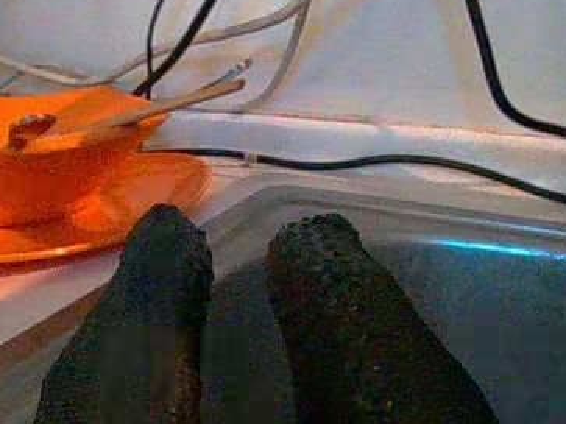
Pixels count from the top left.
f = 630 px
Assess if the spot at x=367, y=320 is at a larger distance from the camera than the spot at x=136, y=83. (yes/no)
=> No
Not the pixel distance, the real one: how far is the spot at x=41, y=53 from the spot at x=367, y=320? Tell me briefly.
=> It's about 55.3 centimeters.
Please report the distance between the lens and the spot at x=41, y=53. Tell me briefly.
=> Looks like 55.0 centimeters.
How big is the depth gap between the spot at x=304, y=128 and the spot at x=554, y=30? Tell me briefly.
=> Something like 7.4 centimeters.
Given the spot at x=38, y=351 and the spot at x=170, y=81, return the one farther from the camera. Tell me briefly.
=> The more distant is the spot at x=170, y=81.
